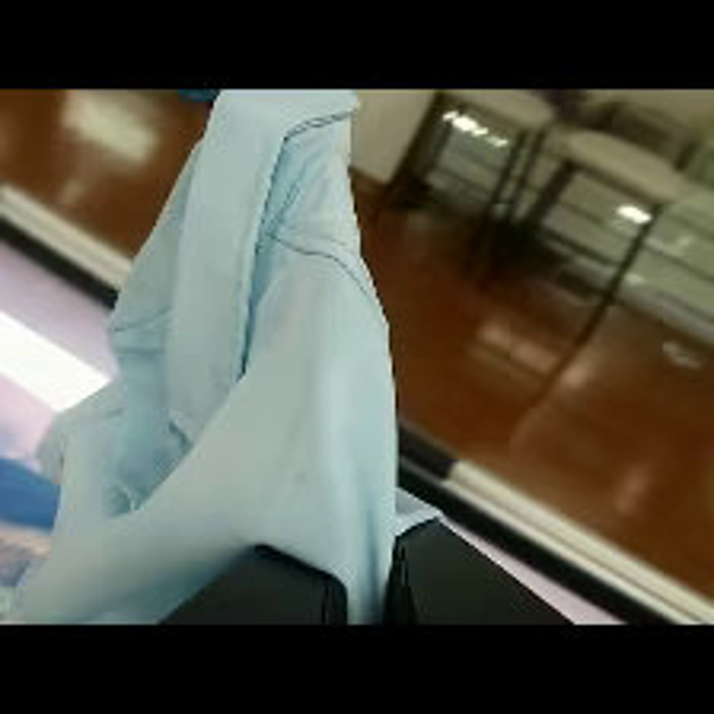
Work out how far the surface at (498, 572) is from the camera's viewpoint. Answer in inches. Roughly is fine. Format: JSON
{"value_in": 5}
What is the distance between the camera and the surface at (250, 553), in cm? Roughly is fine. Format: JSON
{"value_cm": 12}
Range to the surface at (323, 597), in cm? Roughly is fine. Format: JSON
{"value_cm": 11}
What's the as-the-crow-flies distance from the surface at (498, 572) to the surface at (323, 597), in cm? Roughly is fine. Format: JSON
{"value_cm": 3}
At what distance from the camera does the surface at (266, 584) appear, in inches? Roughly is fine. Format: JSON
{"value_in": 4}
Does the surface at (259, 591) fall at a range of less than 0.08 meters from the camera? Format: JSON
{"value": false}
